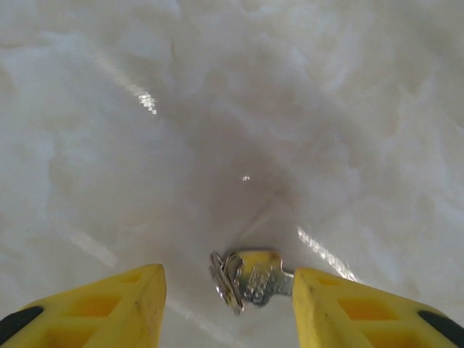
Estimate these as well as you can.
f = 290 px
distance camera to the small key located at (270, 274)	4.3 inches
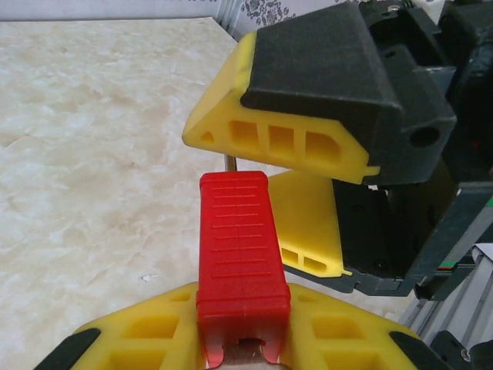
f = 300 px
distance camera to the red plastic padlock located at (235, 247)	3.0 inches
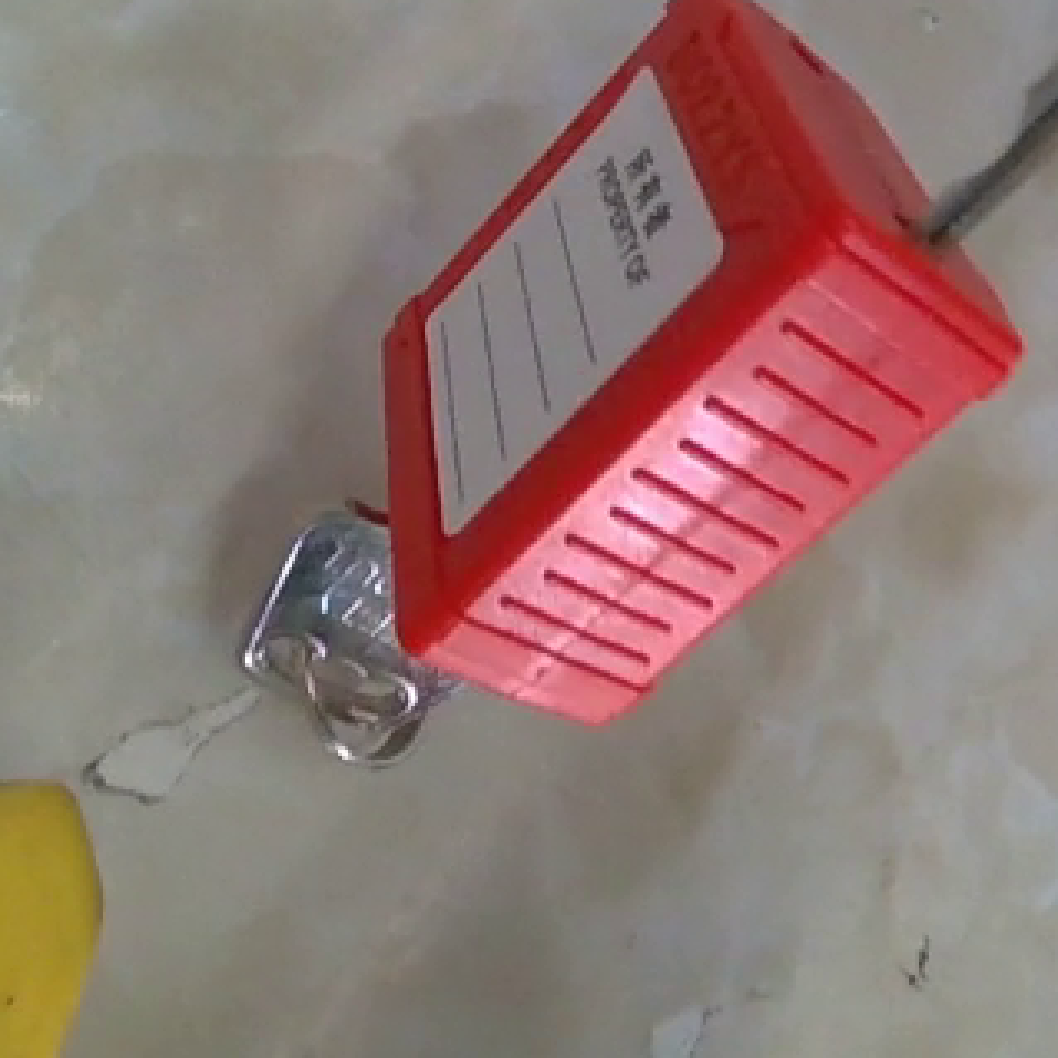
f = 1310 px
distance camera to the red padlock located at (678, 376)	3.3 inches
